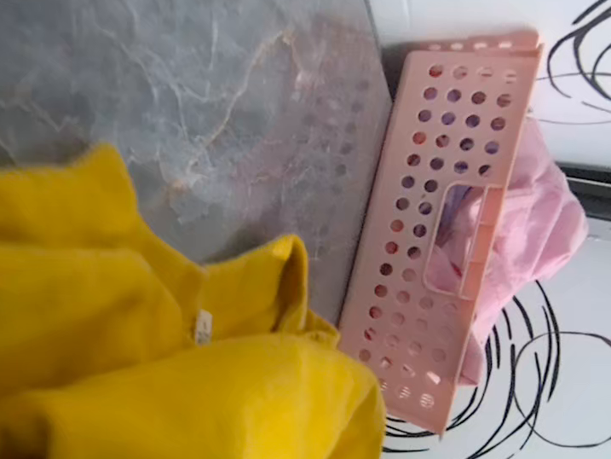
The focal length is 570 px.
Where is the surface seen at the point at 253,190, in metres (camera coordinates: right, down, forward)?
(-0.019, -0.012, 0.196)

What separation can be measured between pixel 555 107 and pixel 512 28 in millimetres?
147

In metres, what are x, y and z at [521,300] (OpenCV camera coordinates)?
(0.231, 0.077, 0.739)

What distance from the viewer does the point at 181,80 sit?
13.1 cm

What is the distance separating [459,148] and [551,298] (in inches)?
14.40

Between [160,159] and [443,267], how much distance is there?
32.6 cm

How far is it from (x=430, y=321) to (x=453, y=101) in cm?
14.2

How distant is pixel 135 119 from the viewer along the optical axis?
11.5 cm

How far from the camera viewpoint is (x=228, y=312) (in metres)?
0.16

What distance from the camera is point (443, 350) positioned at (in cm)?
42.4

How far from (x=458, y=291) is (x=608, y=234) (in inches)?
14.88

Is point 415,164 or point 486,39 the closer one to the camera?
point 486,39

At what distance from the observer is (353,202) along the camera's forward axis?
38.4cm

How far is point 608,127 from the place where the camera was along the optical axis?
545 millimetres

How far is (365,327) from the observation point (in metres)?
0.44

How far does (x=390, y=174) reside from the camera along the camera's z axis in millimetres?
442

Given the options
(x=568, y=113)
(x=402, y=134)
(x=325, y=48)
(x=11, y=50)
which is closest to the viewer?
(x=11, y=50)

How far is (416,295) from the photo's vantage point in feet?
1.42

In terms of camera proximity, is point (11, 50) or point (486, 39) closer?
point (11, 50)

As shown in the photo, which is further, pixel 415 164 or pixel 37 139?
pixel 415 164

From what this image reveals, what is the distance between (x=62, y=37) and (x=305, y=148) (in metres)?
0.16

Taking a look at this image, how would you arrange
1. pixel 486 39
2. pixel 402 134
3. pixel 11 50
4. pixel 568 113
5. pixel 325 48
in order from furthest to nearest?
pixel 568 113
pixel 402 134
pixel 486 39
pixel 325 48
pixel 11 50

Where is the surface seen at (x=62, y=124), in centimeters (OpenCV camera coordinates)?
(-4.2, -1.7, 9.4)
